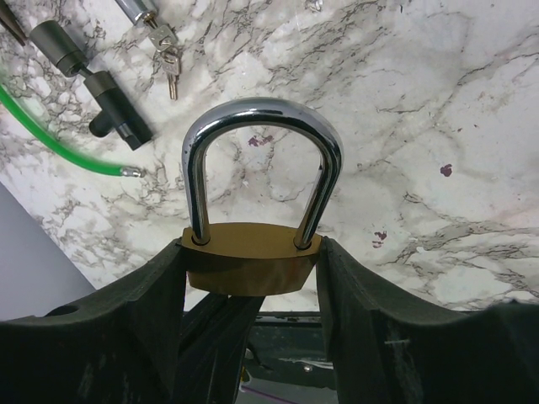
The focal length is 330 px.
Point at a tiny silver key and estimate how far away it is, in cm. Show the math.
Pixel: (171, 58)
Opposite edges: (169, 49), (175, 99)
Apparent size = sqrt((175 - 169)^2 + (99 - 49)^2) = 50 px
Actual size: about 4.2 cm
Distance = focal length * actual size / apparent size = 330 * 4.2 / 50 = 27.7 cm
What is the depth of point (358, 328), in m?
0.080
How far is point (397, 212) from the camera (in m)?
0.264
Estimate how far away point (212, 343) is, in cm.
15.9
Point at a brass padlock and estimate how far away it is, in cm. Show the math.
Pixel: (248, 258)
Opposite edges: (186, 196), (329, 197)
Apparent size = sqrt((329 - 186)^2 + (197 - 196)^2) = 143 px
Actual size: about 5.2 cm
Distance = focal length * actual size / apparent size = 330 * 5.2 / 143 = 12.0 cm
